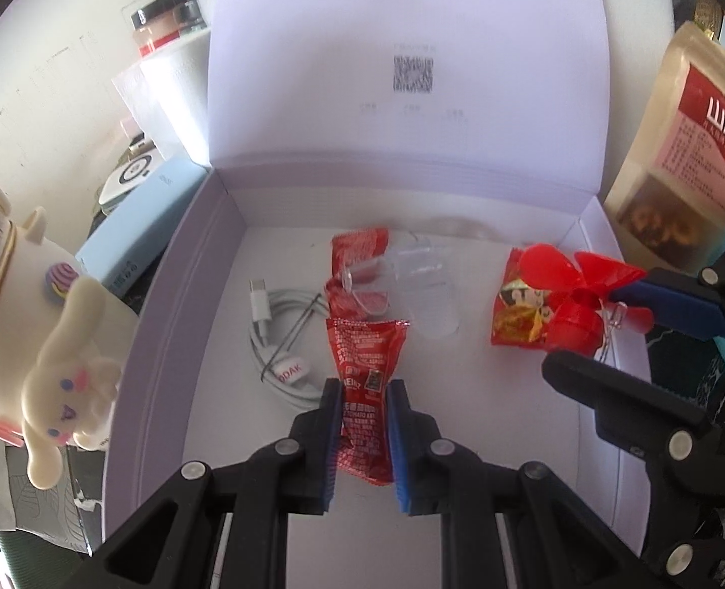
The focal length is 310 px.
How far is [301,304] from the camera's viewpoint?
0.160 meters

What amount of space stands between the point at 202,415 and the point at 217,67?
191 mm

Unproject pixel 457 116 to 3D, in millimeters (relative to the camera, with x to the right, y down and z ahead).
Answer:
(46, -86, 127)

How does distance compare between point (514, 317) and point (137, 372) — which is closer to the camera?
point (137, 372)

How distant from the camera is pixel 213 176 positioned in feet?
0.502

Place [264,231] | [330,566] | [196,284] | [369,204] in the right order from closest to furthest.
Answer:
[330,566], [196,284], [369,204], [264,231]

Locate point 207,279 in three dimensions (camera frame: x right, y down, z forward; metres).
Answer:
(-0.087, -0.009, 0.158)

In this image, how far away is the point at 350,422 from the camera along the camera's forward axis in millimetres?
112

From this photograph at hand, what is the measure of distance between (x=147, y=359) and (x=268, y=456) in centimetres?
8.4

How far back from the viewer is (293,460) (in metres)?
0.071

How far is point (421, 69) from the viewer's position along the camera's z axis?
11.7 cm

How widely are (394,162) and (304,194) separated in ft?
0.182

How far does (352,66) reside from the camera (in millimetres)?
120

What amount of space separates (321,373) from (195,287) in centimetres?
8.1

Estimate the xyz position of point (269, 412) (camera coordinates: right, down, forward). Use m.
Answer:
(-0.047, 0.059, 0.142)

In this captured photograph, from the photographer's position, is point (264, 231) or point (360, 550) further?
point (264, 231)

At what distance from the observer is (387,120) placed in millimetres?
133

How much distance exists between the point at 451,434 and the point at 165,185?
25.7cm

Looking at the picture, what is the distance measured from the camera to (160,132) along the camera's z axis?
19.5 centimetres

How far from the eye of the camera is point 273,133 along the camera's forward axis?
142mm

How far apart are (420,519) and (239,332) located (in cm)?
13.6

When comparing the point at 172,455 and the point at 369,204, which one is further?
the point at 369,204

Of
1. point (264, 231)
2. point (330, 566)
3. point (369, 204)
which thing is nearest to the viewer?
point (330, 566)
